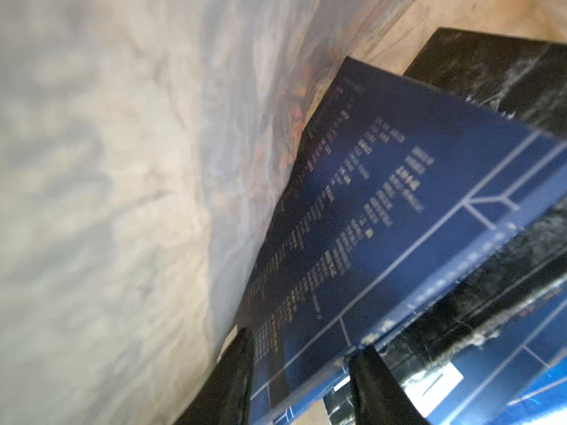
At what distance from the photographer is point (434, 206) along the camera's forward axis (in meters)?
0.07

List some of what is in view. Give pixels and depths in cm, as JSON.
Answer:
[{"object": "black book", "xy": [552, 110], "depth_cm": 9.7}, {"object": "navy book", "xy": [405, 220], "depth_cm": 7.6}]

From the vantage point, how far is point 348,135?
0.12 metres

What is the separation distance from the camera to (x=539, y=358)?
105 mm

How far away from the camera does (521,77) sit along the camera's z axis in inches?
4.35

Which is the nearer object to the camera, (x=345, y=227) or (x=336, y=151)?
(x=345, y=227)

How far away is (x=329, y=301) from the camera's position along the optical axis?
3.68 inches

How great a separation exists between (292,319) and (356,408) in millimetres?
38

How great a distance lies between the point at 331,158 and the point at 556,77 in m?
0.11

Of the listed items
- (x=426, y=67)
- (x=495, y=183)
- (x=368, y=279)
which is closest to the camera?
(x=495, y=183)

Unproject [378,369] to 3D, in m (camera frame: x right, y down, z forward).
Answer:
(0.029, 0.044, 0.071)

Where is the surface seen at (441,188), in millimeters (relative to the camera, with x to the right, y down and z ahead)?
(48, -7, 69)

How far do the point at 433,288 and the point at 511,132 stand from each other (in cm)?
4.4

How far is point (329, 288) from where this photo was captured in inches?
3.77

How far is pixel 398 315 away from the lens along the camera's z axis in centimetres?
7.0

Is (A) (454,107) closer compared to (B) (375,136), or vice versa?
(A) (454,107)

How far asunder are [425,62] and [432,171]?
0.14 meters

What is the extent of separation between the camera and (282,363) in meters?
0.10
